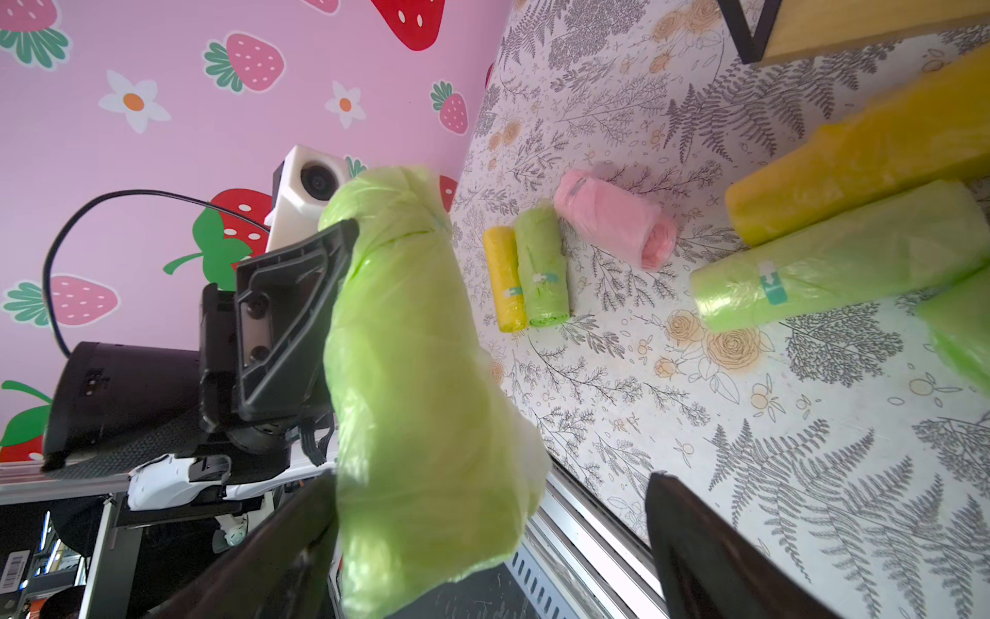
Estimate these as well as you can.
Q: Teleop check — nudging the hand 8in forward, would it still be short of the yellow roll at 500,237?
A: Yes.
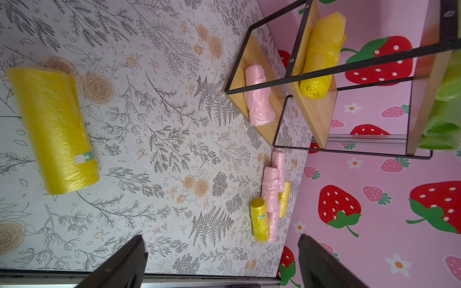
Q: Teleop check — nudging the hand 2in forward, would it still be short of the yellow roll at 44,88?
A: Yes.
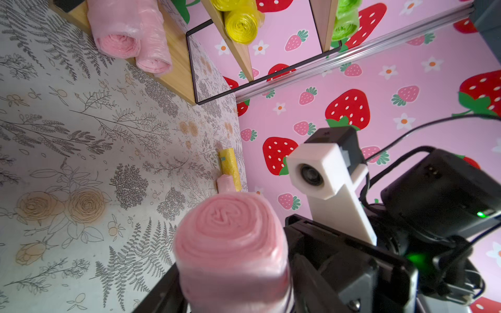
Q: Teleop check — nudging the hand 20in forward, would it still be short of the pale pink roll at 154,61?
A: No.
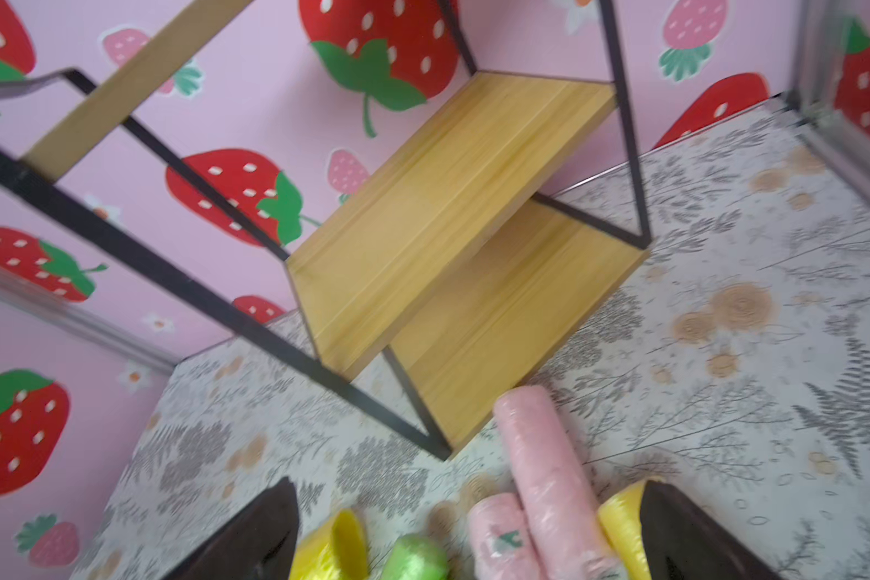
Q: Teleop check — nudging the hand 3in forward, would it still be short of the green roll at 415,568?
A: Yes.
